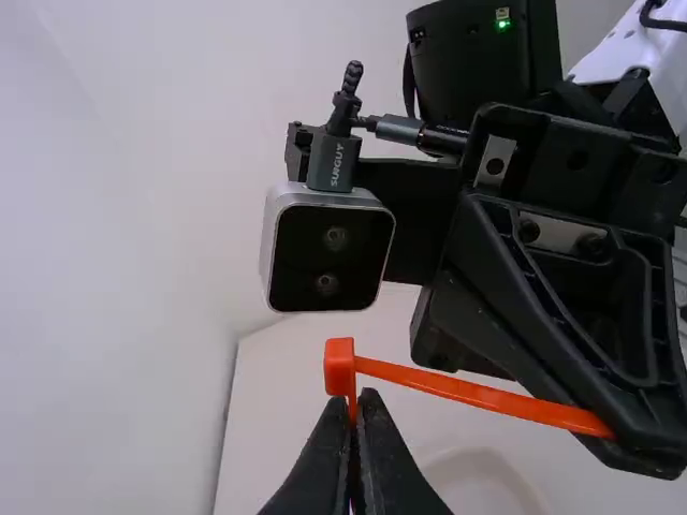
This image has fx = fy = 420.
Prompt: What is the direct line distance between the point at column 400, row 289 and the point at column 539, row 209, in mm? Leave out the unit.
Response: 791

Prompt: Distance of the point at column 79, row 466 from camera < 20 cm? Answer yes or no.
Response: No

